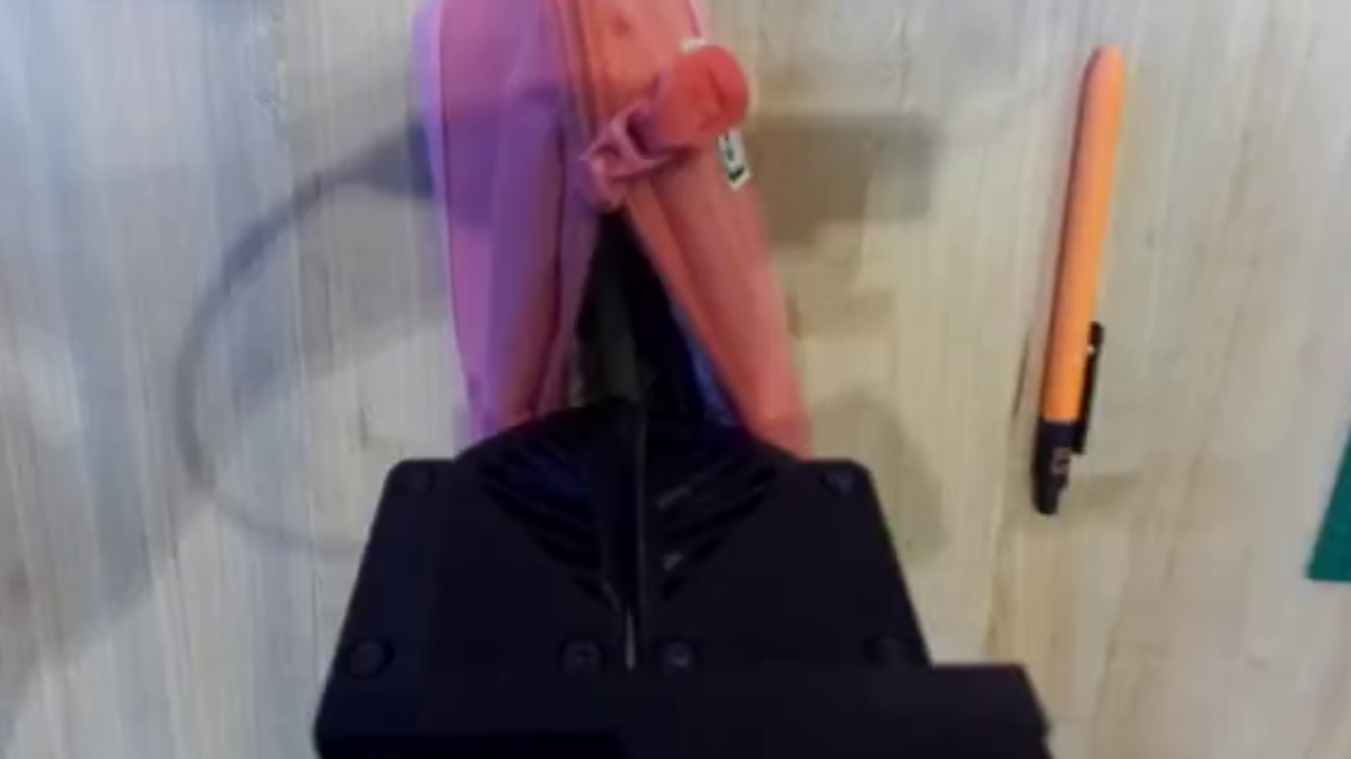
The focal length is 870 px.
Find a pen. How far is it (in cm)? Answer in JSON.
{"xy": [1078, 265], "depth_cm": 26.6}
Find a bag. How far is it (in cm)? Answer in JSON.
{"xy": [562, 193], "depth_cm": 18.0}
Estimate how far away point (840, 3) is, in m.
0.249
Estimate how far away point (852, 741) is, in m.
0.105
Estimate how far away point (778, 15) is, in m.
0.248
